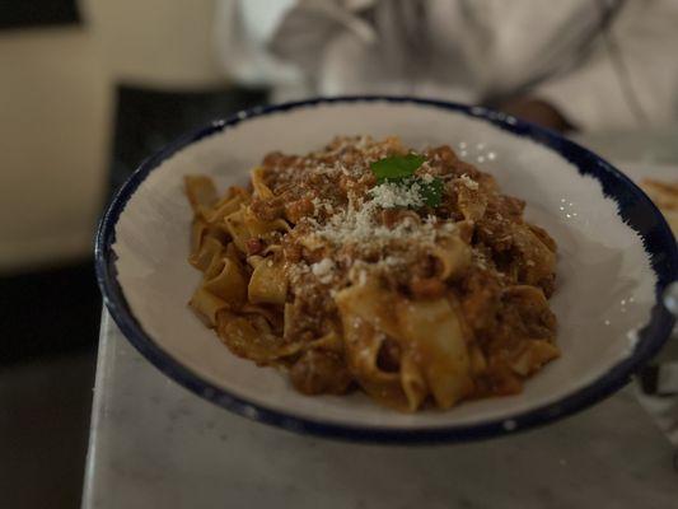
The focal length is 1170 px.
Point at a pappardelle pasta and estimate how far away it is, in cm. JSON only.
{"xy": [377, 274], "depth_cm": 47.9}
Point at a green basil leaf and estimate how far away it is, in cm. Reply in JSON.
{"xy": [396, 167], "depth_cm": 51.6}
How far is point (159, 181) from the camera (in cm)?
54.8
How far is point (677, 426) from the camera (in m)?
0.489
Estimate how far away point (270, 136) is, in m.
0.597
